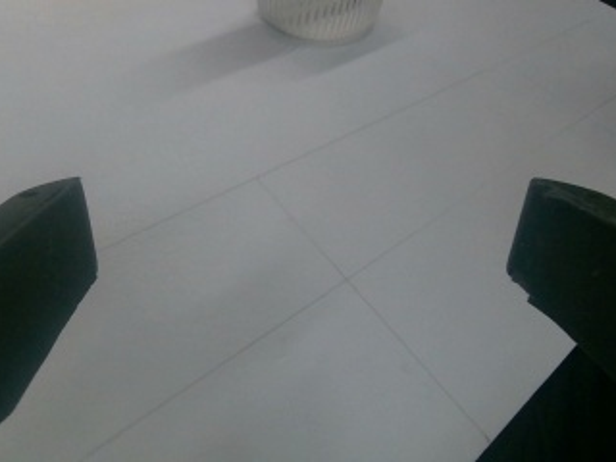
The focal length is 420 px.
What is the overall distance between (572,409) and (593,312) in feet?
0.663

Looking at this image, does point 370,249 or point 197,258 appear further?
point 370,249

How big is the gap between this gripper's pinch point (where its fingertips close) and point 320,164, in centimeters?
19.8

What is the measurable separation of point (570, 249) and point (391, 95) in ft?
1.019

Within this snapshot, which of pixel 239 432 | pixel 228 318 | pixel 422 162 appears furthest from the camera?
pixel 422 162

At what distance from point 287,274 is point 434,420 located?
0.350 feet

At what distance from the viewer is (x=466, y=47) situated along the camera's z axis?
1.420ft

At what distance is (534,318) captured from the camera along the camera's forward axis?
26.1cm

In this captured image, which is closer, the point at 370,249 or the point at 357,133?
the point at 370,249

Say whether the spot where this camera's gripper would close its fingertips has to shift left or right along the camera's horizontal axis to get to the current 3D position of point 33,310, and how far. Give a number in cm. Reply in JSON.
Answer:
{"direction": "left", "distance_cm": 4.1}

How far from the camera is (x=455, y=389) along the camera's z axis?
0.225 metres

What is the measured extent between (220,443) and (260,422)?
0.067 feet

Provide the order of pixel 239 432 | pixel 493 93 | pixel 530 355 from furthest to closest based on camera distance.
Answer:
1. pixel 493 93
2. pixel 530 355
3. pixel 239 432

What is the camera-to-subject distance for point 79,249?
0.077 meters

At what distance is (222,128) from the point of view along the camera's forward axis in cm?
30.4

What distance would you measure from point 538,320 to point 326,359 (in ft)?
0.444

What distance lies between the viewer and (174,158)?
278mm

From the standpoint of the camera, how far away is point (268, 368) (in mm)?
210

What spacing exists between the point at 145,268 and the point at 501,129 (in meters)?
0.306

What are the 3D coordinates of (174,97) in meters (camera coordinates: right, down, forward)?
(-0.103, -0.103, 0.313)

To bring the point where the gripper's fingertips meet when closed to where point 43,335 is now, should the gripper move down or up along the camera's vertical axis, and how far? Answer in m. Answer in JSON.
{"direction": "down", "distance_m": 0.022}

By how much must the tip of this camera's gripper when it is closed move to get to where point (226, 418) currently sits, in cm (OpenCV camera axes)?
(-3.5, 9.2, 8.5)

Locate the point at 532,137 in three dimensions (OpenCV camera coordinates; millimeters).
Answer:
(188, -79, 366)

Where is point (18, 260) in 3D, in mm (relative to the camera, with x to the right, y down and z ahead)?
(-45, 5, 61)

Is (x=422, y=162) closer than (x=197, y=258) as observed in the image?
No

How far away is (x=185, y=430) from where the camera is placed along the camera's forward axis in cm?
18.6

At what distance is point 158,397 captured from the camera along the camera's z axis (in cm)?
19.1
